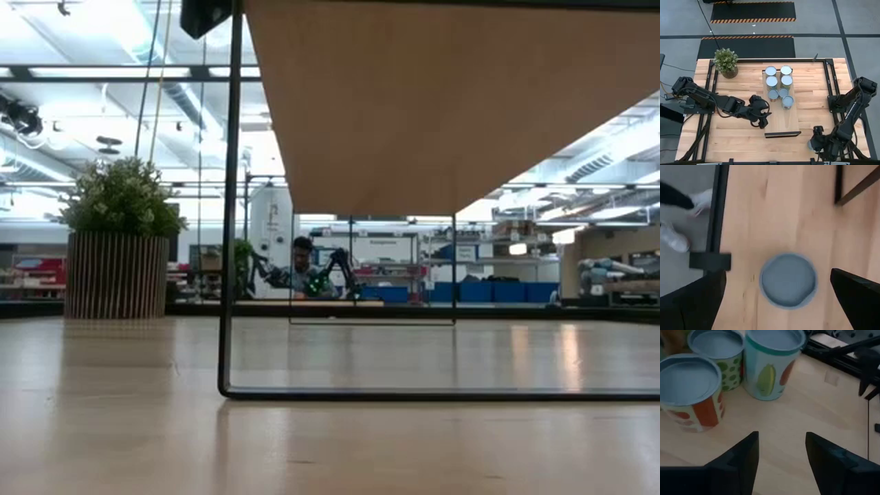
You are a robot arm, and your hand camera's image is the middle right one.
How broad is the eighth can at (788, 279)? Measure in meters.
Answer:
0.06m
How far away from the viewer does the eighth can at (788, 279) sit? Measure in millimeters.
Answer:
170mm
